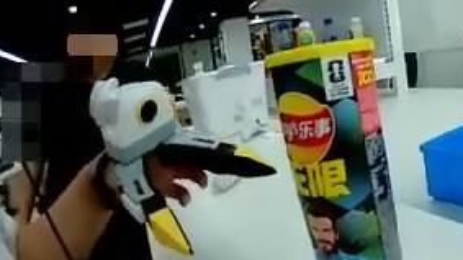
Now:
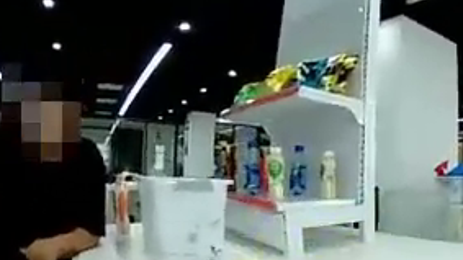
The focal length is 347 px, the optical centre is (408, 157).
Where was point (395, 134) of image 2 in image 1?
[426, 0]
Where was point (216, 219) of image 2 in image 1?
[258, 97]
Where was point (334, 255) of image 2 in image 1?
hidden
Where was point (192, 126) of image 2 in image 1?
[226, 35]
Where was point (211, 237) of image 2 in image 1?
[256, 113]
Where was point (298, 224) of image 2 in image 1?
hidden
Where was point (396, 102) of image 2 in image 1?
out of view
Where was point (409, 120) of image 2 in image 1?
out of view
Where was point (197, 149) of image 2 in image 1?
[235, 54]
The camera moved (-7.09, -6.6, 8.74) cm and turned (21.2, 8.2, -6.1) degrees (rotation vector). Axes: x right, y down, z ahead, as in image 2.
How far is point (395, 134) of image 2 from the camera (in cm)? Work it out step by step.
In image 1: (426, 0)
Lens distortion: too large to triangulate
Depth ≈ 304.0 cm
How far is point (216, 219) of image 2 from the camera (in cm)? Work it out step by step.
In image 1: (258, 97)
Lens distortion: too large to triangulate
Depth ≈ 95.7 cm
